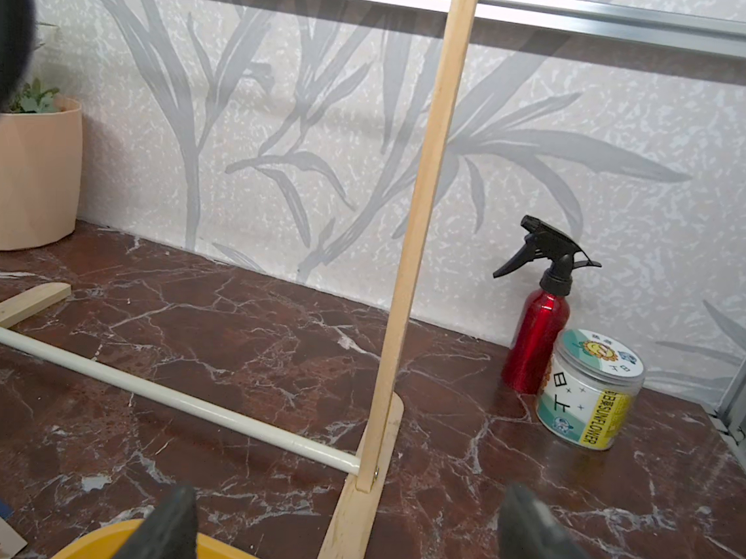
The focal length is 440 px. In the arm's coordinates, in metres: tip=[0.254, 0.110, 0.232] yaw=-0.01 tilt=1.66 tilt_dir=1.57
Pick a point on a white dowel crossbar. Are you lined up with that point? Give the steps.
White dowel crossbar: at (152, 389)
Where the gripper would land if it went straight down: below the image
Gap right in the image: about -0.156 m
Gap up in the image: about 0.255 m
Image right, in the arm's axes = (cos(yaw), sin(yaw)) = (cos(-0.01), sin(-0.01)) = (1.000, -0.010)
Image up, in the arm's axes = (-sin(yaw), cos(yaw)) = (0.010, 1.000)
Move = gap right * image right + gap up * image up = -0.156 * (1.000, -0.010) + 0.255 * (0.010, 1.000) = (-0.153, 0.257) m
Goal = tip + move = (0.254, 0.110) + (-0.153, 0.257) = (0.101, 0.367) m
Distance to move = sqrt((-0.153)^2 + 0.257^2) = 0.299 m
Lined up (within 0.02 m)? 0.299 >= 0.02, so no
